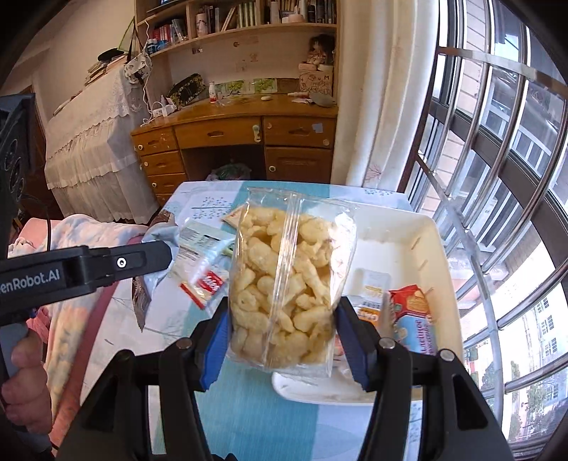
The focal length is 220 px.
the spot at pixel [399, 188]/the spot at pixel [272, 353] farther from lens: the spot at pixel [399, 188]
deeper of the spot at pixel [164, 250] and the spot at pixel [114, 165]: the spot at pixel [114, 165]
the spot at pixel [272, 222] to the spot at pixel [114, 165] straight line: 1.480 m
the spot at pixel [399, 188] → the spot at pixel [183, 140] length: 1.070 m
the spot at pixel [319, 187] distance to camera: 0.541 m
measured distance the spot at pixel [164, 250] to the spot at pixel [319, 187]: 0.479 m
